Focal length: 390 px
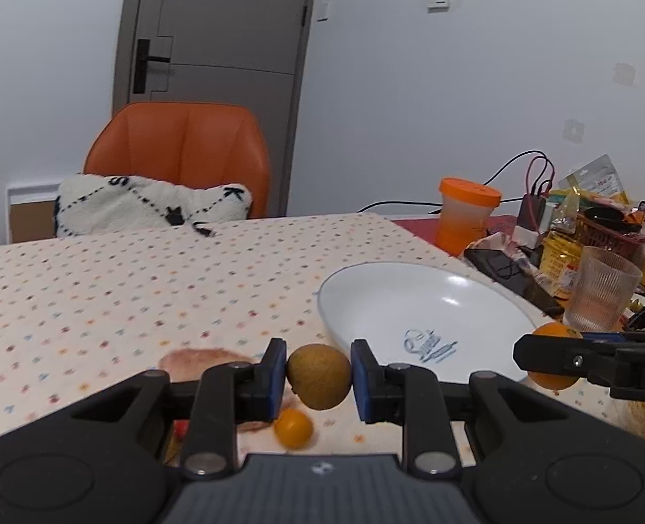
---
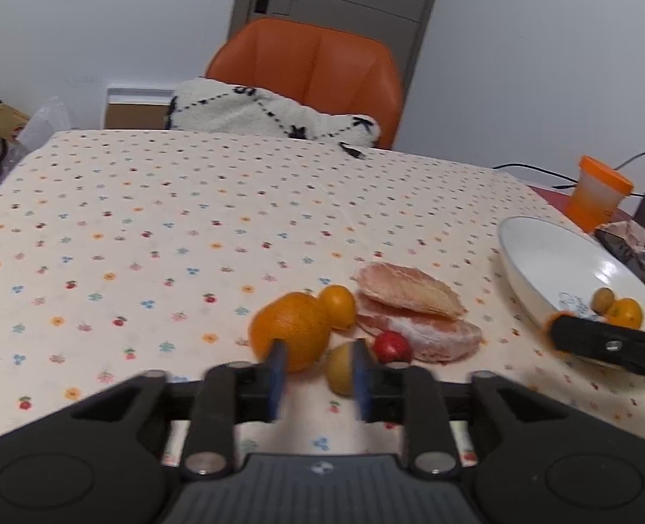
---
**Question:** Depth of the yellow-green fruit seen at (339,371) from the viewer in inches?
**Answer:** Estimated at 7.3 in.

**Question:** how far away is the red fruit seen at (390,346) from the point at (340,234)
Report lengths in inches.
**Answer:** I'd say 5.7 in.

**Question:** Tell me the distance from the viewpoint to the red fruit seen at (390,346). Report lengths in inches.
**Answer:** Roughly 8.0 in from the viewpoint.

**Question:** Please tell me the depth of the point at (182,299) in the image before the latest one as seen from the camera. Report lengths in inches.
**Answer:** Approximately 14.5 in.

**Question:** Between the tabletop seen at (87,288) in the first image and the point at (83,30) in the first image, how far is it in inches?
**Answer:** 57.7 in

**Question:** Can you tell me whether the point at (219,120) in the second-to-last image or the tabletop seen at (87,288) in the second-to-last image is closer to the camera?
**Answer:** the tabletop seen at (87,288) in the second-to-last image

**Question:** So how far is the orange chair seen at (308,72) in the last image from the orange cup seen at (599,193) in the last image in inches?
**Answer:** approx 28.5 in

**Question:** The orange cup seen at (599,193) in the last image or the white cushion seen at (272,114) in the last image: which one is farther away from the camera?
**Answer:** The white cushion, I'd say.

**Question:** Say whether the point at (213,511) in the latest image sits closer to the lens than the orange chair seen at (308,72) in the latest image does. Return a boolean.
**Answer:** true

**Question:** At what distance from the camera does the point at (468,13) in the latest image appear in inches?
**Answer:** Somewhere near 51.6 in.

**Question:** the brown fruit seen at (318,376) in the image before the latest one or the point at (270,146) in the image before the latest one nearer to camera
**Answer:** The brown fruit seen at (318,376) in the image before the latest one is in front.

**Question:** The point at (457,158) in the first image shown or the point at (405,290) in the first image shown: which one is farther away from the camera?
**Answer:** The point at (457,158) in the first image shown.

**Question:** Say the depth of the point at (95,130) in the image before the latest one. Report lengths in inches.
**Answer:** Maybe 54.8 in.

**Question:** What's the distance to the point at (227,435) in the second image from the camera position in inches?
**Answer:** The camera is 2.7 in from the point at (227,435) in the second image.

